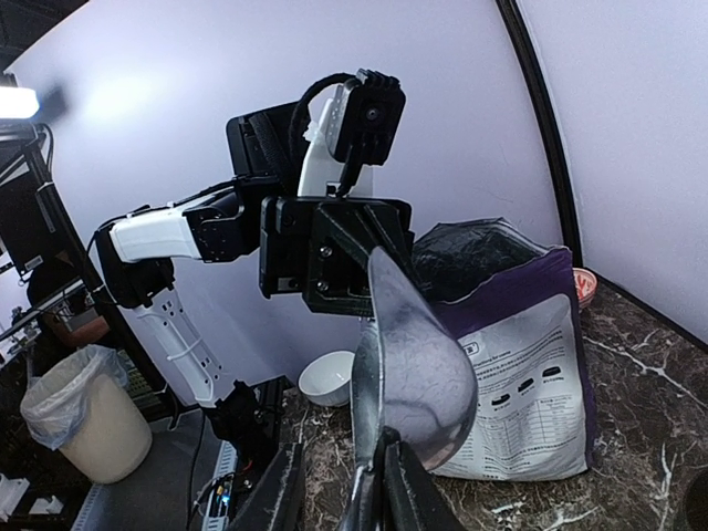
How much distance separates the camera from the point at (393,351)?
10.8 centimeters
How much distance separates the camera from the point at (58,85)?
57.0 centimeters
How much distance separates the camera from the point at (115,438)?
63.5 centimeters
